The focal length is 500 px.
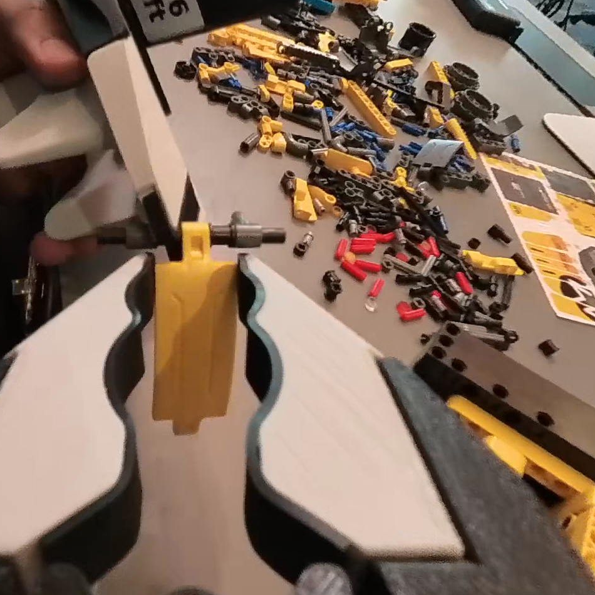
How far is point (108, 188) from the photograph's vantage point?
7.13 inches

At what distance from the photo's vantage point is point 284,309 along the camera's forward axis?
112mm

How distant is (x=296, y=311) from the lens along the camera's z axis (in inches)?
4.38

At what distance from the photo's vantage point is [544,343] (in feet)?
1.077

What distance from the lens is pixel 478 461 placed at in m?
0.082

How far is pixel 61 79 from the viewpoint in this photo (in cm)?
16.1

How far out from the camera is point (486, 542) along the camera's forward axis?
0.229ft

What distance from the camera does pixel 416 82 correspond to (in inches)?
20.49
